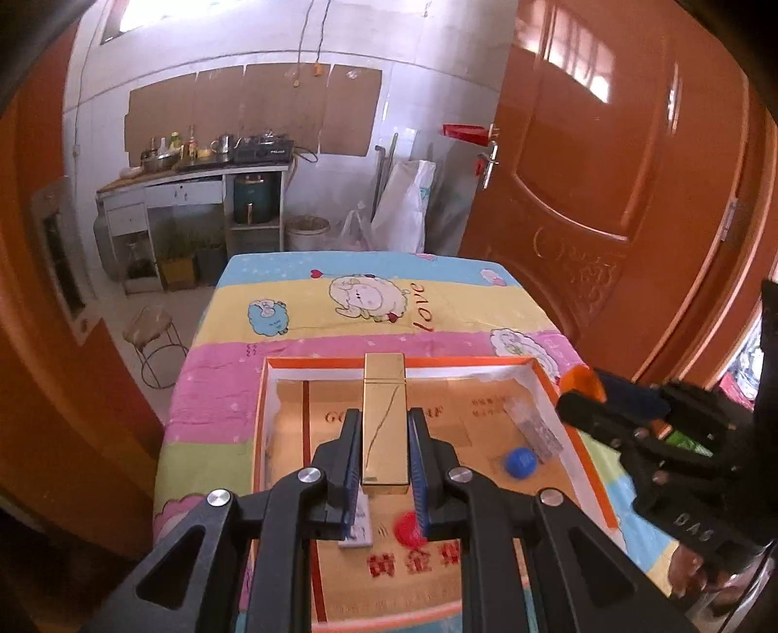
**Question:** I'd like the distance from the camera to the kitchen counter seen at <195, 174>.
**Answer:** Maybe 1107 millimeters.

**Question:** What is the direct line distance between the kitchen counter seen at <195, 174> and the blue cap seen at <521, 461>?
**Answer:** Approximately 1689 millimeters.

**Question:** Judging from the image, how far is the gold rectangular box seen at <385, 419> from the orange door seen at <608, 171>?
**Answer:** Close to 758 millimeters.

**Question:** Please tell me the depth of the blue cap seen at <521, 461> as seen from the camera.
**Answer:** The depth is 236 millimeters.

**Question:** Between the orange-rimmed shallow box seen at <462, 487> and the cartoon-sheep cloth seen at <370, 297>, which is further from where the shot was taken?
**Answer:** It's the cartoon-sheep cloth.

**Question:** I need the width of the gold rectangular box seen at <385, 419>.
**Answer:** About 18 millimeters.

